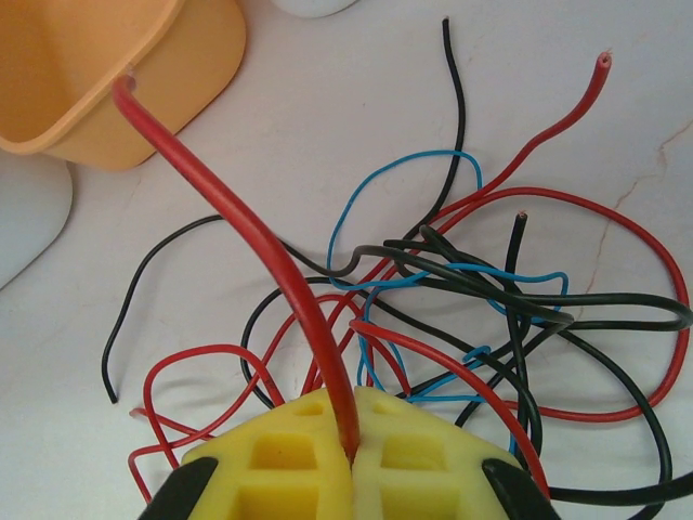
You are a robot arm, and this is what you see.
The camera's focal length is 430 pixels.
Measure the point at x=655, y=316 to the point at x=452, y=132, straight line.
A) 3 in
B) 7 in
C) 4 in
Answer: C
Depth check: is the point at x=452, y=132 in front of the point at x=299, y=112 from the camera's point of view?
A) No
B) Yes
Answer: B
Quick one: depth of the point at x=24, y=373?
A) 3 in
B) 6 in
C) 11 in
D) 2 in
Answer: C
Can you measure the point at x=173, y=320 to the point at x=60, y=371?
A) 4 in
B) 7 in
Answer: A
